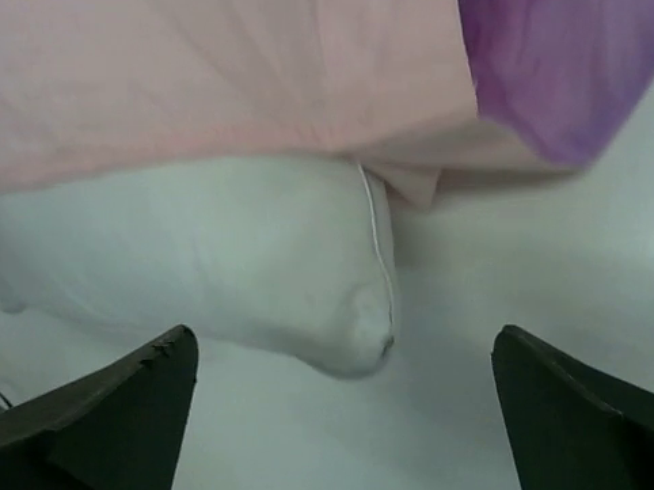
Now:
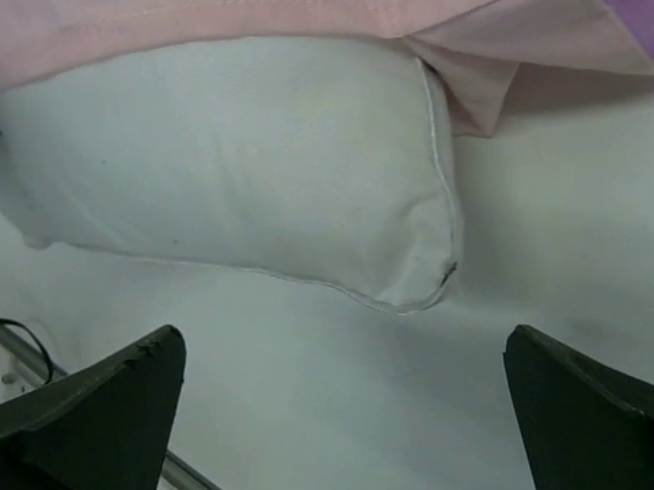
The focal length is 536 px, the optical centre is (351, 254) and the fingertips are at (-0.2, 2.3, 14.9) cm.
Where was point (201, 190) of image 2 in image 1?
[177, 278]
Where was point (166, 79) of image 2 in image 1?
[150, 190]
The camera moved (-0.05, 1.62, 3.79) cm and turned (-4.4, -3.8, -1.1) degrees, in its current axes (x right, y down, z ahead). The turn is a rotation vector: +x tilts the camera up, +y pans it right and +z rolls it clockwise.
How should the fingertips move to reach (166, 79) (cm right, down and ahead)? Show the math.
Same point in image 1: (150, 190)
Lens distortion: small
Without the rotation = (150, 190) rotated by (4.4, 3.8, 1.1) degrees = (189, 146)
Shift in y = 146 - 79 = 67 px
Pixels from centre = 146 - 254 = -108 px
Depth = (focal length * move down - pixels from centre * move ahead) / shift = (536 * 1.62 - (-108) * 3.79) / 67 = (868.32 - (-409.32)) / 67 = 1277.64 / 67 = 19.1 cm
Right of the camera = (x - centre x) * depth / focal length = (166 - 351) * 19.1 / 536 = -6.6 cm
Down from the camera = (y - centre y) * depth / focal length = (79 - 254) * 19.1 / 536 = -6.2 cm
Offset = (right, down, depth) - fingertips = (-6.6, -6.2, 19.1) - (-0.2, 2.3, 14.9) = (-6.4, -8.5, 4.2) cm
Between the fingers? no
